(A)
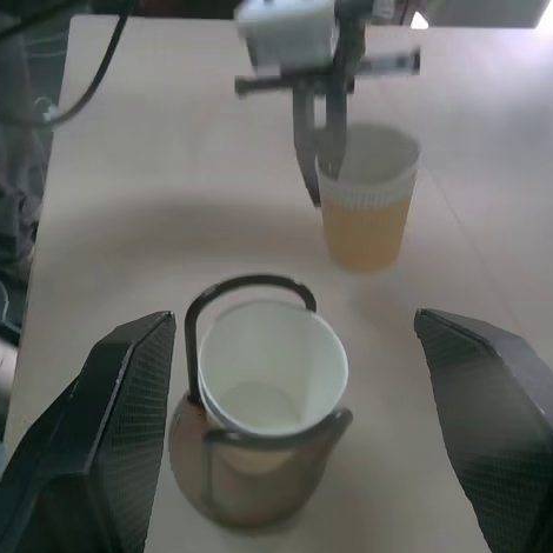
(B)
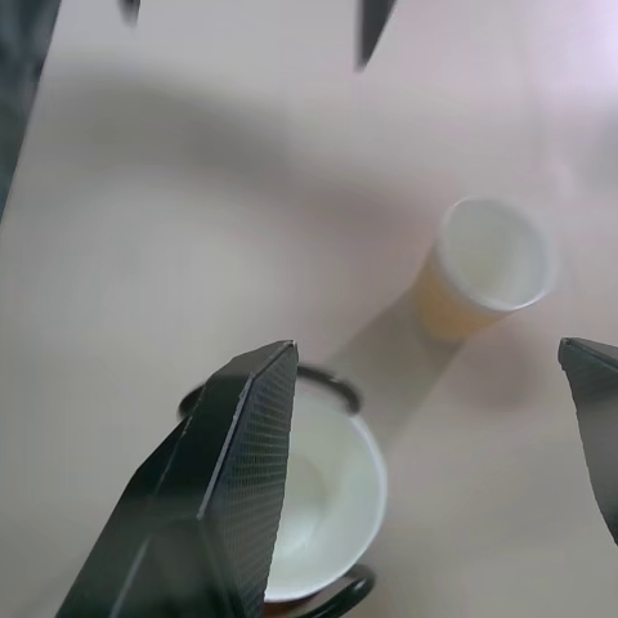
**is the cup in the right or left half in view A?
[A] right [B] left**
A

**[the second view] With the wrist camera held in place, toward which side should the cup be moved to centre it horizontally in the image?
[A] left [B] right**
A

